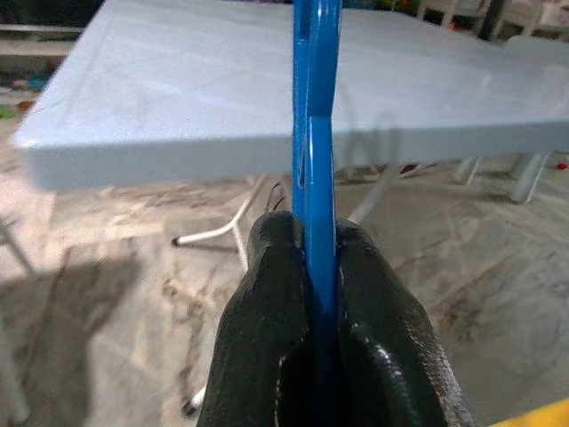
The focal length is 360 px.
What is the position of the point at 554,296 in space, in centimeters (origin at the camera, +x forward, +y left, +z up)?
(115.9, -86.6, -26.8)

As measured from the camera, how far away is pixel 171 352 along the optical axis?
87.7 centimetres

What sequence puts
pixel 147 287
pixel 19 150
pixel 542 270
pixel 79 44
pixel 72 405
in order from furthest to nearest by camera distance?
pixel 542 270, pixel 147 287, pixel 72 405, pixel 79 44, pixel 19 150

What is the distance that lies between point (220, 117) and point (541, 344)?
3.684 feet

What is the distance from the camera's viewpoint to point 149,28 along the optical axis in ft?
1.88

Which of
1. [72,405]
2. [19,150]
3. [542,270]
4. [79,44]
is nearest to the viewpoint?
[19,150]

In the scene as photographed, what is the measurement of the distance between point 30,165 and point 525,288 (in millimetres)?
1357

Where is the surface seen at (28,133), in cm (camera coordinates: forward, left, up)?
(28.1, 20.3, 6.3)

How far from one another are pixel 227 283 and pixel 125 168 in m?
0.79

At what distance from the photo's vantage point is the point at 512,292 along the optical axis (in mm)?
1153

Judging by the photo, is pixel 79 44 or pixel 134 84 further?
pixel 79 44

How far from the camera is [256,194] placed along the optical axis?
39.96 inches

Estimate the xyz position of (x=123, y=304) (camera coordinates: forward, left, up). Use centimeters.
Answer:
(95.8, 43.9, -24.2)

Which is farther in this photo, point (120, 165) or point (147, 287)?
point (147, 287)

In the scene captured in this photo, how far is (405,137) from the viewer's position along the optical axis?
38.0cm

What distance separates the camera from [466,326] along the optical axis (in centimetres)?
102.2

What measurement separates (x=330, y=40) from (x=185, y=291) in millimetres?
1013

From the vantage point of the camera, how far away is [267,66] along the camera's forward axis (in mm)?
471

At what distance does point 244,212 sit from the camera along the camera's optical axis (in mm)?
1039

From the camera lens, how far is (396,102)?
1.377ft

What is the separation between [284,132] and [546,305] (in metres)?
1.20

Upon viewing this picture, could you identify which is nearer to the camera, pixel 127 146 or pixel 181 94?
pixel 127 146

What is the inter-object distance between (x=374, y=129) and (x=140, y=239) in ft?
3.19
